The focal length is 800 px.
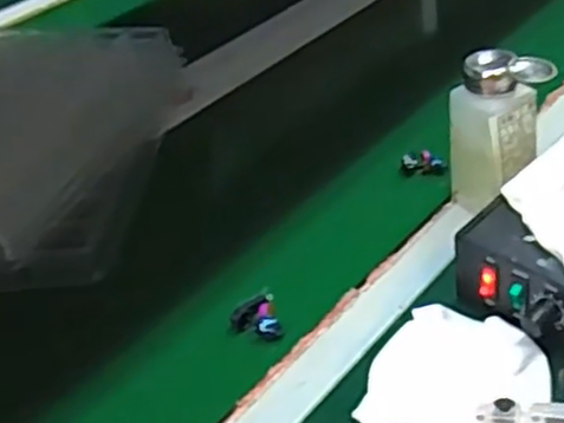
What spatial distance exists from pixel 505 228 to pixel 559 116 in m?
0.25

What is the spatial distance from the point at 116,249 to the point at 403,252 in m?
0.23

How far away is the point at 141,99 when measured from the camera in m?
0.74

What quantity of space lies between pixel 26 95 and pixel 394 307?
36.3cm

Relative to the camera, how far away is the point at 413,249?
0.60 m

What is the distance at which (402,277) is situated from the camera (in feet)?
1.88

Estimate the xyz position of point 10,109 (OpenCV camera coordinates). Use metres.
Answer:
(-0.215, -0.082, 0.701)

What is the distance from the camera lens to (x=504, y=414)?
421mm

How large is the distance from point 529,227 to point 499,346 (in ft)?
0.26

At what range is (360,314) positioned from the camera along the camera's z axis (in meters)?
0.56

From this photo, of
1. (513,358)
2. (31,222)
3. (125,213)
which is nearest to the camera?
(513,358)

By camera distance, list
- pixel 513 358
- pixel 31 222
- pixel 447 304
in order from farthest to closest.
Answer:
pixel 31 222, pixel 447 304, pixel 513 358

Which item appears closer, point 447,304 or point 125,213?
point 447,304

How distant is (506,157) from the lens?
572 mm

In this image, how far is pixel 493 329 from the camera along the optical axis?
0.50 meters

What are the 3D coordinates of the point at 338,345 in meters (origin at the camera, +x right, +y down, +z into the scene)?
(0.039, 0.091, 0.538)

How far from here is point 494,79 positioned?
0.56m

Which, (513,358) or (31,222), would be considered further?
(31,222)

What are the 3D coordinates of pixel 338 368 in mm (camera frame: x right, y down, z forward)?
(38, 103, 524)

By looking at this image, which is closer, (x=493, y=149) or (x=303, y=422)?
(x=303, y=422)

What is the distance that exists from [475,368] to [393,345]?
5.7cm

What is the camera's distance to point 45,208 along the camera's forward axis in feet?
2.08

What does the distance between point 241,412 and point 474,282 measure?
172mm
